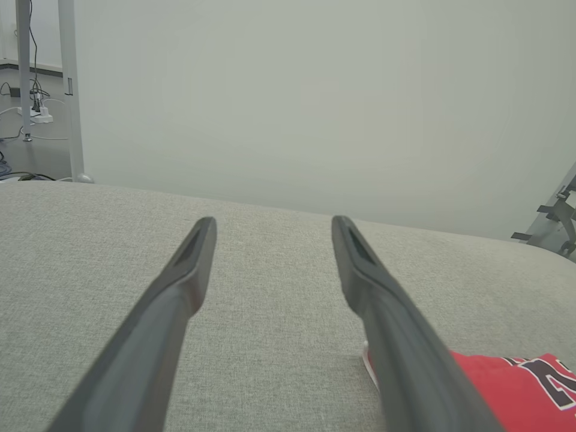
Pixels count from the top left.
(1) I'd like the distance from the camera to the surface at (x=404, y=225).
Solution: Along the camera's viewing axis, the surface at (x=404, y=225) is 802 mm out.
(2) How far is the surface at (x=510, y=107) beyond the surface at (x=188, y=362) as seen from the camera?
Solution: From the viewpoint, the surface at (x=510, y=107) is farther than the surface at (x=188, y=362) by approximately 445 mm.
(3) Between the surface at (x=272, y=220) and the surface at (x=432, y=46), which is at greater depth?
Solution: In terms of distance to the camera, between the surface at (x=272, y=220) and the surface at (x=432, y=46) the larger belongs to the surface at (x=432, y=46).
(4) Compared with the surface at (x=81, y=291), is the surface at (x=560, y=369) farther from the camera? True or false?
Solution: True
